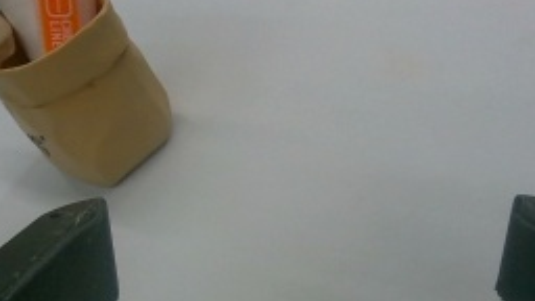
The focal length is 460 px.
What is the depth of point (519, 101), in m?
0.214
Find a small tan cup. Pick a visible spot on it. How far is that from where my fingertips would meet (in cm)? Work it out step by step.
Where the fingertips would meet: pixel (311, 247), depth ≈ 11.2 cm
Small tan cup: pixel (82, 99), depth ≈ 20.3 cm
Ahead = object depth - fingertip depth = 20.3 - 11.2 = 9.1 cm
Right of the fingertips ≈ -9.5 cm
Down from the fingertips ≈ -6.1 cm
Total distance = √(ahead² + right² + down²) = √(9.1² + (-9.5)² + (-6.1)²) = 14.5 cm
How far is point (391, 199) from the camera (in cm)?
19.8
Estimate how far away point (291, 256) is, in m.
0.192
